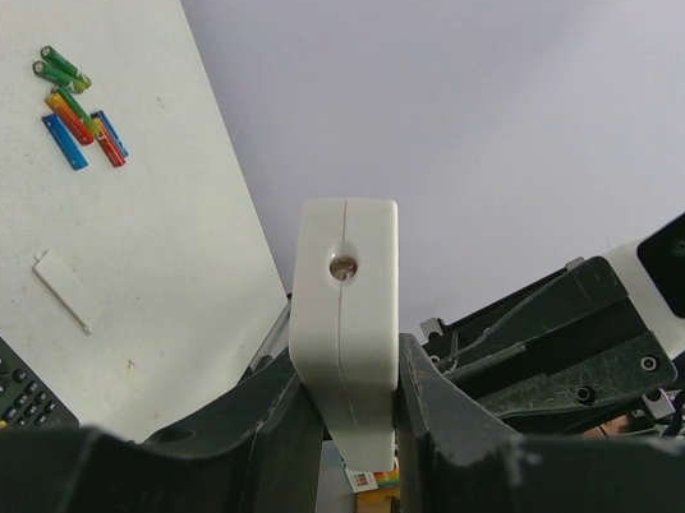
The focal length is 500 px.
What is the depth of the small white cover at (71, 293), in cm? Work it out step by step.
Real span ≈ 6.1 cm
Endpoints: (39, 256), (96, 322)
Span in the image = √((96 - 39)² + (322 - 256)²) = 87 px
Distance from the camera = focal length · real span / span in the image = 500 · 6.1 / 87 = 35.1 cm
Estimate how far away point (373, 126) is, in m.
0.77
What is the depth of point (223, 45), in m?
0.74
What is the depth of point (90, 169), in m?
0.41
